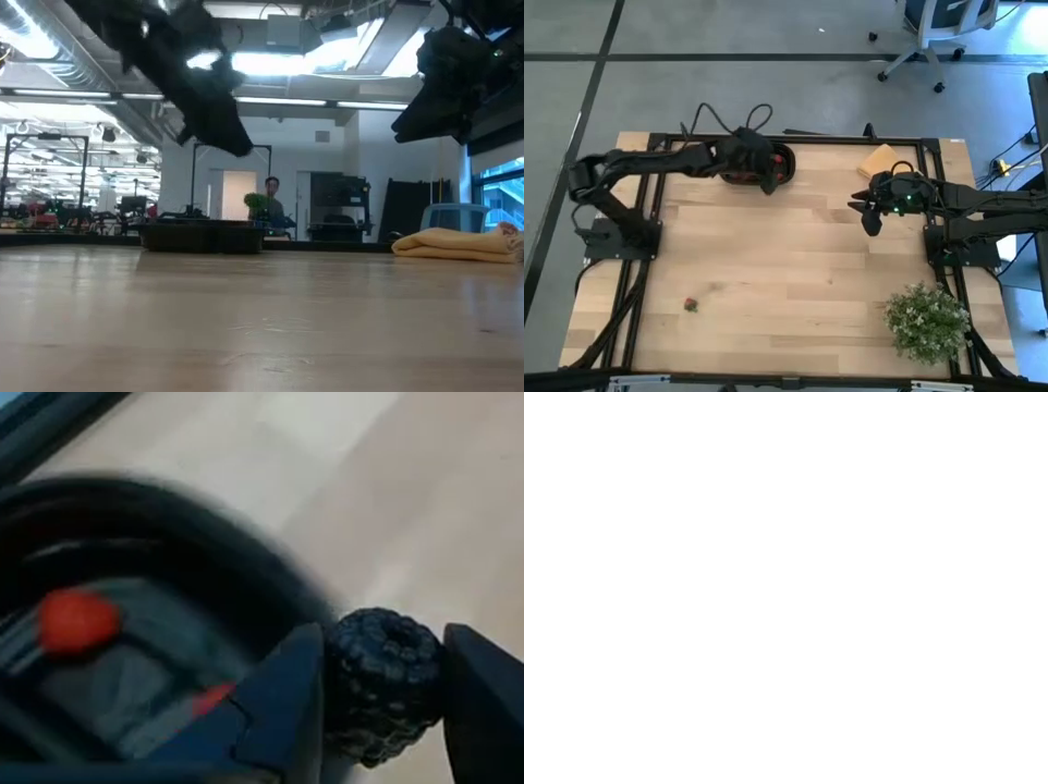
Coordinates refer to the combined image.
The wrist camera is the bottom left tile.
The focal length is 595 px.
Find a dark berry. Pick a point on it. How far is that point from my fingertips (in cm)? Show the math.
Where the fingertips would meet: at (384, 655), depth ~ 11.0 cm
Dark berry: at (380, 682), depth ~ 9.5 cm
Forward = object depth - fingertip depth = 9.5 - 11.0 = -1.5 cm
Right of the fingertips ~ -0.2 cm
Down from the fingertips ~ 0.2 cm
Distance = sqrt(forward**2 + right**2 + down**2) = sqrt((-1.5)**2 + (-0.2)**2 + 0.2**2) = 1.5 cm
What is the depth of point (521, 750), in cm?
6.9
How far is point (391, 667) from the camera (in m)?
0.096
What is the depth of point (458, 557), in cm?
28.7
